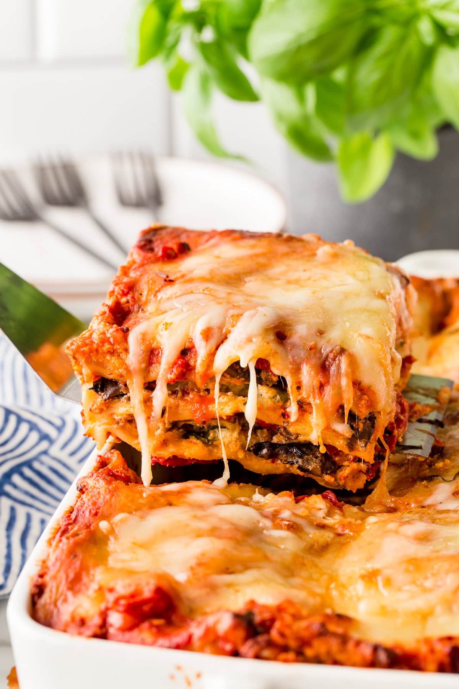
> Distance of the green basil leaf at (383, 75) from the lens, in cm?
around 52.2 cm
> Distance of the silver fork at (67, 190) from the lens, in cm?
around 70.5 cm
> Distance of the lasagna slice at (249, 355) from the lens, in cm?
around 39.1 cm
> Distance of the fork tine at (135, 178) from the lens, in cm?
around 71.1 cm
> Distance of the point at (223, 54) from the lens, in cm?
around 58.1 cm
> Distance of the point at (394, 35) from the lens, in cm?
around 51.8 cm
